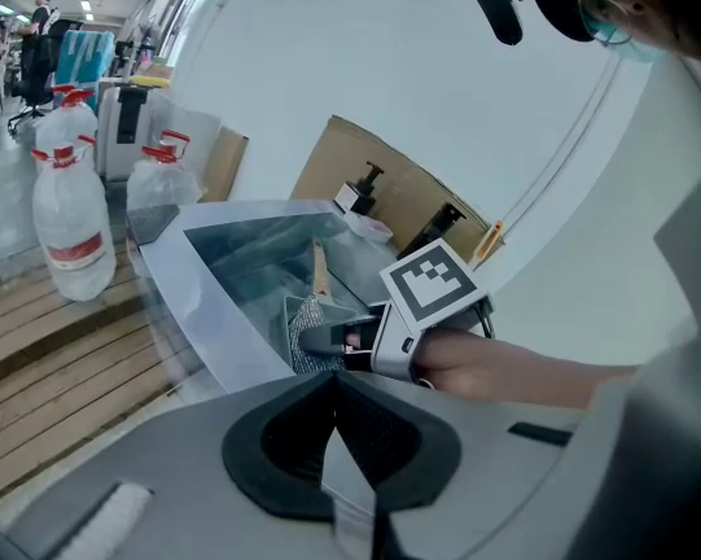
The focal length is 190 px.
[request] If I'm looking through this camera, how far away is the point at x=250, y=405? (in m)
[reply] Its depth is about 0.064 m.
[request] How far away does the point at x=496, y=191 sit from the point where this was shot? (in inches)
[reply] It's roughly 16.6 in from the lens.
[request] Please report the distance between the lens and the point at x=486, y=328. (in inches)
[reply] Approximately 5.8 in.
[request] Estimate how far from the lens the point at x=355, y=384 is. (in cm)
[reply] About 8.9 cm from the camera.
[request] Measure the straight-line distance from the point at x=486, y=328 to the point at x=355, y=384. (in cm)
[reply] I get 12.7 cm.
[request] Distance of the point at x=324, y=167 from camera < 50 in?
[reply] yes
